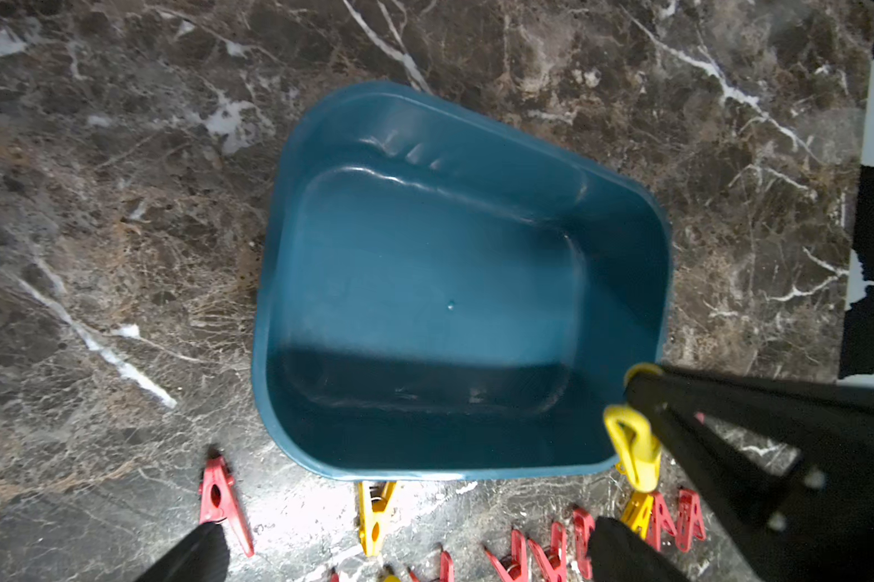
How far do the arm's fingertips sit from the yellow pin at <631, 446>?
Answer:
Approx. 13.4 centimeters
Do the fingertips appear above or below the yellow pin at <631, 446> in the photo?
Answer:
Below
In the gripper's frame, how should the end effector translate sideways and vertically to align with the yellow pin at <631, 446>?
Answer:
Right by 10.7 centimeters, down by 4.0 centimeters
